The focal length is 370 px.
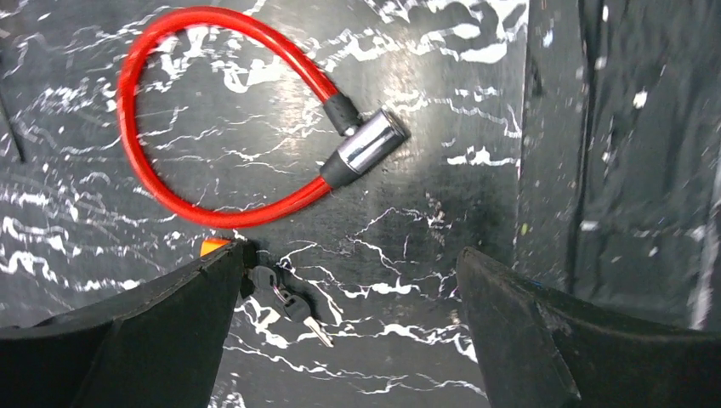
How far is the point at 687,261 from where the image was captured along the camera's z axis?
21.2 centimetres

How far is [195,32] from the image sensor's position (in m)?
0.288

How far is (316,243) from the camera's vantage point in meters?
0.286

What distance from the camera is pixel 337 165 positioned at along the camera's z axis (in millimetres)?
245

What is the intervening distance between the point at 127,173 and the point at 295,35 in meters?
0.205

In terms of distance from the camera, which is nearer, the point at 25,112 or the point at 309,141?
the point at 309,141

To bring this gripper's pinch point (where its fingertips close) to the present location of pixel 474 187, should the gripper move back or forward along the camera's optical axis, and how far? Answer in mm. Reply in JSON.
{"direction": "forward", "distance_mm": 92}

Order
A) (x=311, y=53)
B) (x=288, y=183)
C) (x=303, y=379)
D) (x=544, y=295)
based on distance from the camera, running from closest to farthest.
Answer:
1. (x=544, y=295)
2. (x=311, y=53)
3. (x=288, y=183)
4. (x=303, y=379)

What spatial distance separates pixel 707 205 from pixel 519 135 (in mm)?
108

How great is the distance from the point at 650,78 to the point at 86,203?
465 mm

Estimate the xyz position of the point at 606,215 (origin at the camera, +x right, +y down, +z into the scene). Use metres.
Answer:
(0.155, 0.005, 0.223)

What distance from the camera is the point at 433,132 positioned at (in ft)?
0.800

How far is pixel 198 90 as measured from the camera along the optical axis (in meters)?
0.296

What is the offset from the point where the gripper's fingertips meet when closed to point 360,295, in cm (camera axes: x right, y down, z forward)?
(0.8, 5.0, 13.3)

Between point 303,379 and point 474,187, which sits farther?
point 303,379

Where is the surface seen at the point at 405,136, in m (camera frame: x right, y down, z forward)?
(0.035, -0.048, 0.250)

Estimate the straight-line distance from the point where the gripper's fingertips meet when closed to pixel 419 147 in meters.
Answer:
0.124

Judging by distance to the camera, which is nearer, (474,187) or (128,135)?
(474,187)

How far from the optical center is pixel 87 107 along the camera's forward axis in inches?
13.30

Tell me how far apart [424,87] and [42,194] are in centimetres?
40.2

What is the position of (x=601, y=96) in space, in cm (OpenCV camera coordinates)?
(14.5, -6.5, 21.3)

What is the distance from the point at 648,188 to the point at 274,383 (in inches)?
12.47

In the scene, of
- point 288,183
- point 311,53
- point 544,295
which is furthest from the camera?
point 288,183

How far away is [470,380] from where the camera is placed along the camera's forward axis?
10.50 inches

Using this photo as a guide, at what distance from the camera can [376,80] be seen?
0.250m

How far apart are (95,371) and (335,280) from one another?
0.744 feet

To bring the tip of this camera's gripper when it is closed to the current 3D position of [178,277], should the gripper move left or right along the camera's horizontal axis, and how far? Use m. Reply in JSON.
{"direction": "left", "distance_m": 0.047}
